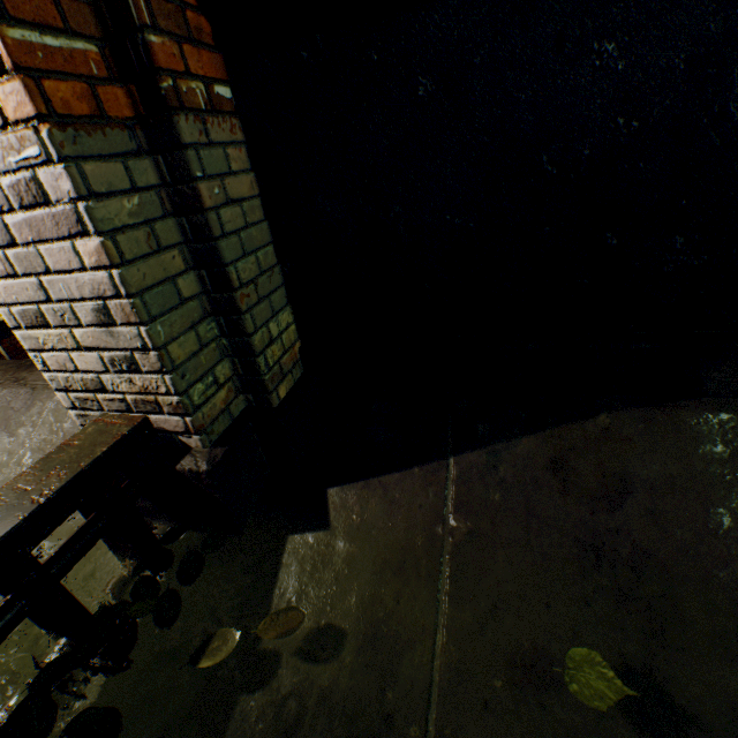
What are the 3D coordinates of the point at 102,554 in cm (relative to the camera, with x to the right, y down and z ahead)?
(-117, 81, 162)

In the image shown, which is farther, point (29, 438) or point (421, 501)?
point (29, 438)

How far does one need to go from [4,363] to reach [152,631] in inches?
115

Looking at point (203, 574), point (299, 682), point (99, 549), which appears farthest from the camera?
point (99, 549)

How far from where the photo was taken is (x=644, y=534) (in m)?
1.23

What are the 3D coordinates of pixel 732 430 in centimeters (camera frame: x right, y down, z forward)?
(130, 22, 132)

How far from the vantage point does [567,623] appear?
3.68 ft

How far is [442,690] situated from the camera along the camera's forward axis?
41.7 inches

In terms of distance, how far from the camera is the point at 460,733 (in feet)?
3.21

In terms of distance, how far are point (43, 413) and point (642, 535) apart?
3.18 metres

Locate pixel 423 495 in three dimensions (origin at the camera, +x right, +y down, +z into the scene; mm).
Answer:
(220, 508, 1484)

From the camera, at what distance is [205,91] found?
1.22 m

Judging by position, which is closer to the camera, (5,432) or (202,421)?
(202,421)

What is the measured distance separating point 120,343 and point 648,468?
6.31ft

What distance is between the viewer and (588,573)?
1207mm

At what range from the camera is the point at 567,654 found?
1.00 meters

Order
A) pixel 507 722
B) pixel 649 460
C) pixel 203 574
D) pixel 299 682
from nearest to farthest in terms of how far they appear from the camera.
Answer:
pixel 507 722 < pixel 299 682 < pixel 649 460 < pixel 203 574

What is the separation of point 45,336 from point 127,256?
0.55 m

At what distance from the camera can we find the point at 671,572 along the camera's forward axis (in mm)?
1158

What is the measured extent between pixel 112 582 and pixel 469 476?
1460 millimetres

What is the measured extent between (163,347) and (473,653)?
54.5 inches

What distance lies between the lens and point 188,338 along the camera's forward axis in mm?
1365
